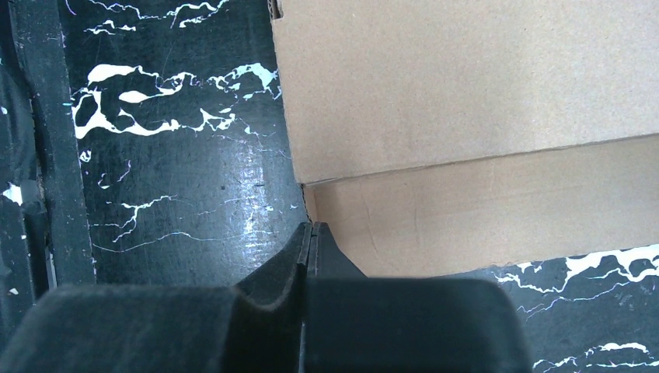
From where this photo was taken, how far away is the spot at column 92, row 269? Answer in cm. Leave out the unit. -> 19.8
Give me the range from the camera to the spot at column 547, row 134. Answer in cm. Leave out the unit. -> 17.7
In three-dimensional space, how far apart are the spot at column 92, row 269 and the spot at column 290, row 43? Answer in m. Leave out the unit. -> 0.174
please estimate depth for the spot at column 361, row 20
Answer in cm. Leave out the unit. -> 17.6
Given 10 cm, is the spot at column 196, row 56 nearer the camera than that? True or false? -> false
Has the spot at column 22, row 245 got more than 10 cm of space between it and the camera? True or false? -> true
